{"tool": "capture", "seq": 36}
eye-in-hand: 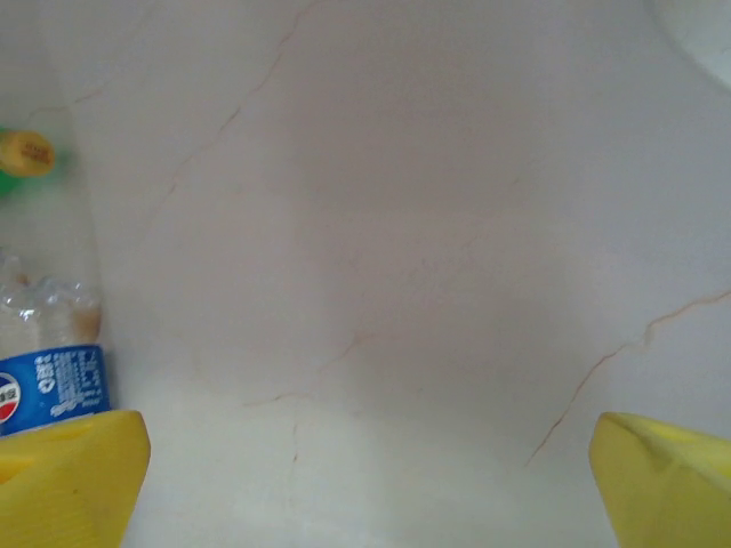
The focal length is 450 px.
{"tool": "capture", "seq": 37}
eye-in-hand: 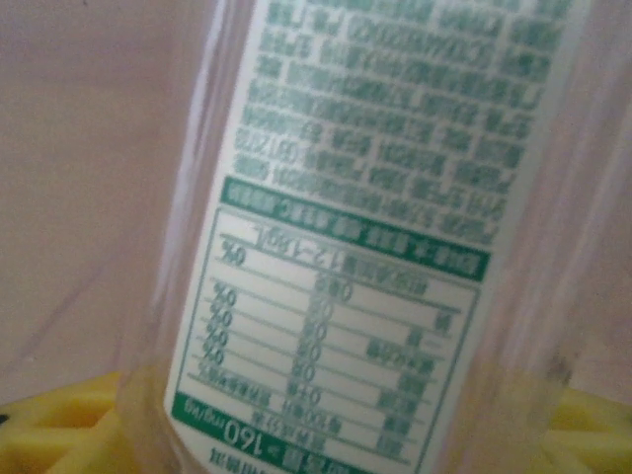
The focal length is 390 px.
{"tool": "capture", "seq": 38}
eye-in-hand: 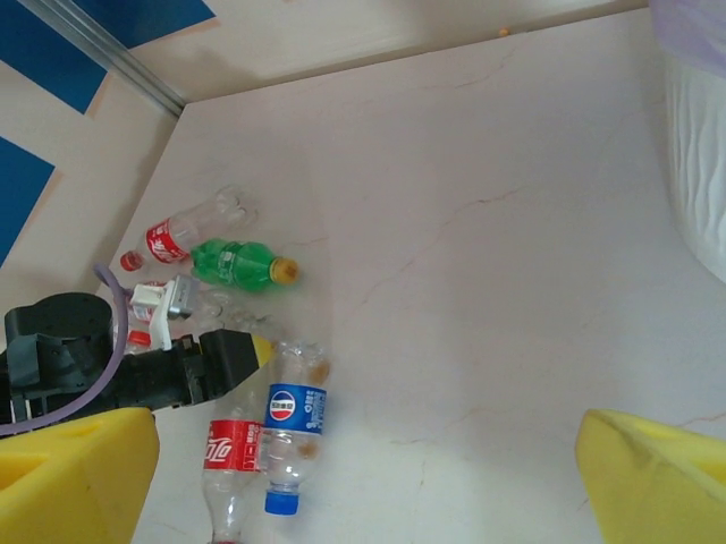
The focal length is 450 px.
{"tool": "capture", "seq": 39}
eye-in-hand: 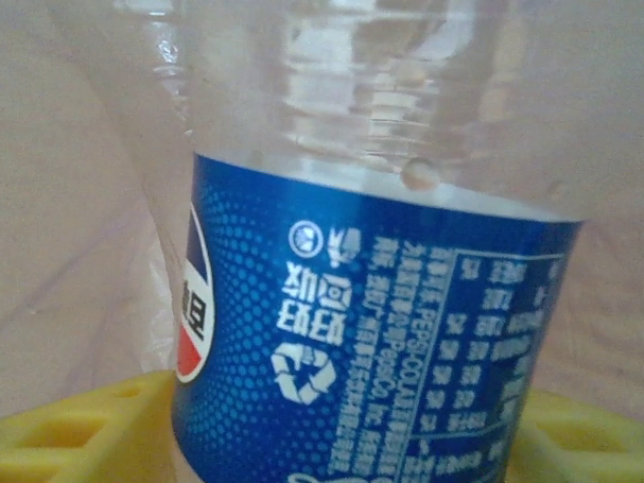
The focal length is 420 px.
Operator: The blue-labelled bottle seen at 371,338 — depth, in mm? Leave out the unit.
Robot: 56
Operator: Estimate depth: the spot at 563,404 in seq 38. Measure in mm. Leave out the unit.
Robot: 351
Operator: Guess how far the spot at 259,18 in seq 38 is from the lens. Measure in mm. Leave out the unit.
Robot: 647
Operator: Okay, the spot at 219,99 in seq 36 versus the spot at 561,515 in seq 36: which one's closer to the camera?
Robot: spot at 561,515 in seq 36
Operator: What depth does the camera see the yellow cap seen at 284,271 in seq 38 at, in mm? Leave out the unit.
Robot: 510
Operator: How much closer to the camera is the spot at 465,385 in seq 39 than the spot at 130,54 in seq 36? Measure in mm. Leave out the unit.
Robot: 263
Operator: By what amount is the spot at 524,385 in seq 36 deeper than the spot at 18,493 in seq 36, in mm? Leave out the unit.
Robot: 153
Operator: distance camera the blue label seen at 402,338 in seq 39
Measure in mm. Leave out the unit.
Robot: 56
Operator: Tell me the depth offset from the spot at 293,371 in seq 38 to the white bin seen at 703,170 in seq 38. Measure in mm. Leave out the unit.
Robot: -202
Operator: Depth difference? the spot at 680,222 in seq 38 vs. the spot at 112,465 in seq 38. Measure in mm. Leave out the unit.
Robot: 266
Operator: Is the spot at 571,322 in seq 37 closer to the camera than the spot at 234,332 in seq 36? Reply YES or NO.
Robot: YES
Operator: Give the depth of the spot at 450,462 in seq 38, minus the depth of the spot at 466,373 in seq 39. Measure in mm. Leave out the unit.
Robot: 319
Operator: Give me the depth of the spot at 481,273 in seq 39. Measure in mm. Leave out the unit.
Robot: 55
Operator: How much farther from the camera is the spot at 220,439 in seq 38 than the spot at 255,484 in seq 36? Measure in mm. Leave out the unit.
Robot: 177
